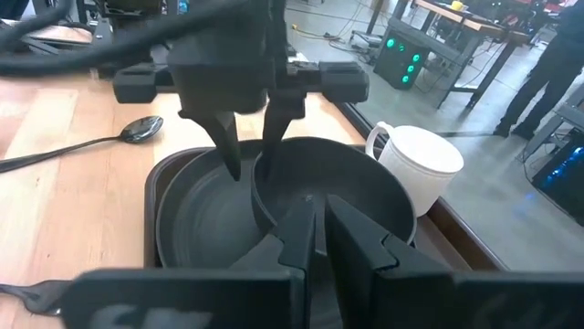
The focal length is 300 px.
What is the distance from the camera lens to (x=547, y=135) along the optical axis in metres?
2.723

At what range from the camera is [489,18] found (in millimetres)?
3123

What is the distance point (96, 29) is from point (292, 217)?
638mm

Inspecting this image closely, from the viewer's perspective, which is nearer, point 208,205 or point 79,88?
point 208,205

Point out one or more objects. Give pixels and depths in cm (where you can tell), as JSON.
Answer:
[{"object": "black plate", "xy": [182, 219], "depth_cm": 27.4}, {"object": "dark bowl", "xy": [347, 196]}]

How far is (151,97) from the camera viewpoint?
0.217 meters

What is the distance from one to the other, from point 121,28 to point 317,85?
0.408 metres

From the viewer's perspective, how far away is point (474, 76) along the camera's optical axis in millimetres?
3699

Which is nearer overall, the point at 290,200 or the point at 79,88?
the point at 290,200

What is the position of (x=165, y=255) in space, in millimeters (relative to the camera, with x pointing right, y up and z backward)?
(-98, -72, -230)

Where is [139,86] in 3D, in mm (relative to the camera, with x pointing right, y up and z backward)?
(-109, 55, -211)

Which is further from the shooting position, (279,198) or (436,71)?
(436,71)

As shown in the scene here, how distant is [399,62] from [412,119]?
36.03 inches

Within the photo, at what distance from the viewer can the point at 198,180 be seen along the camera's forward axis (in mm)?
311

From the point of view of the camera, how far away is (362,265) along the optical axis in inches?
2.70

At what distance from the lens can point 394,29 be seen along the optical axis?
11.527ft

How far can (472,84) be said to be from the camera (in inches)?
143.05

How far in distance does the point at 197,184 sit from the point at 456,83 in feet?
12.888
